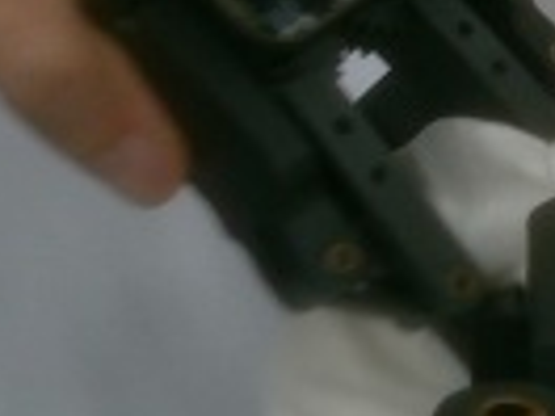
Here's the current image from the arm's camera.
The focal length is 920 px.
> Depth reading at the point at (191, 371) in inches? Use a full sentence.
From where the picture was taken, the point at (191, 371) is about 10.6in away.
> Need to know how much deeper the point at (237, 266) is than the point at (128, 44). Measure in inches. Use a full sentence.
Compared with the point at (128, 44), the point at (237, 266) is farther from the lens by 5.2in.
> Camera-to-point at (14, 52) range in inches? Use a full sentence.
In this image, the depth of the point at (14, 52) is roughly 5.9in.
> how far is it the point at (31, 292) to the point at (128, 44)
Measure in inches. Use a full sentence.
In the real scene, the point at (31, 292) and the point at (128, 44) are separated by 5.7in, point to point.
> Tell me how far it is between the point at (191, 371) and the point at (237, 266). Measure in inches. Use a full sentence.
Measured in 3D, the distance from the point at (191, 371) to the point at (237, 266) is 1.3in.
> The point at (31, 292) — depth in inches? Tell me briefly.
The point at (31, 292) is at a depth of 11.2in.
